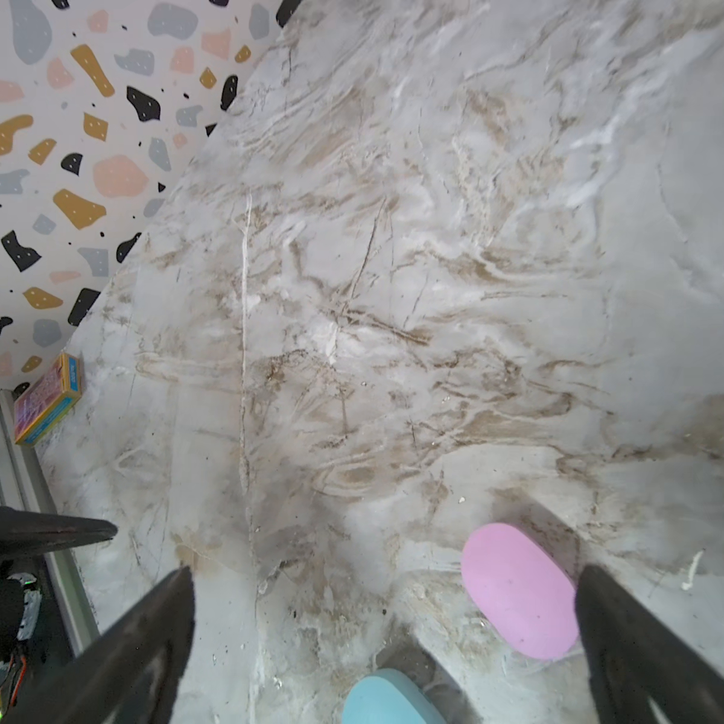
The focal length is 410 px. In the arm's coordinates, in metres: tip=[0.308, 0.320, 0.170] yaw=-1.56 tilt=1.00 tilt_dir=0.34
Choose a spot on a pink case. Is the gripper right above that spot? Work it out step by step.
Pink case: at (519, 592)
Where the gripper would land: (497, 577)
Gap right in the image ≈ 0.009 m
Gap up in the image ≈ -0.006 m
Image right, in the arm's axes = (cos(yaw), sin(yaw)) = (cos(-1.56), sin(-1.56)) = (0.011, -1.000)
Image up, in the arm's axes = (-sin(yaw), cos(yaw)) = (1.000, 0.011)
Move = gap right * image right + gap up * image up = 0.009 * (0.011, -1.000) + (-0.006) * (1.000, 0.011) = (-0.006, -0.009) m
New position = tip + move = (0.308, 0.320) + (-0.006, -0.009) = (0.302, 0.311) m
Distance to move = sqrt((-0.006)^2 + (-0.009)^2) = 0.011 m
Lined up (within 0.02 m)? 0.011 < 0.02, so yes
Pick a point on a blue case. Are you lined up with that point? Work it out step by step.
Blue case: at (388, 698)
Where the gripper would land: (497, 577)
Gap right in the image ≈ -0.061 m
Gap up in the image ≈ -0.051 m
Image right, in the arm's axes = (cos(yaw), sin(yaw)) = (cos(-1.56), sin(-1.56)) = (0.011, -1.000)
Image up, in the arm's axes = (-sin(yaw), cos(yaw)) = (1.000, 0.011)
Move = gap right * image right + gap up * image up = -0.061 * (0.011, -1.000) + (-0.051) * (1.000, 0.011) = (-0.052, 0.060) m
New position = tip + move = (0.308, 0.320) + (-0.052, 0.060) = (0.256, 0.380) m
Distance to move = sqrt((-0.052)^2 + 0.060^2) = 0.079 m
Lined up (within 0.02 m)? 0.079 >= 0.02, so no
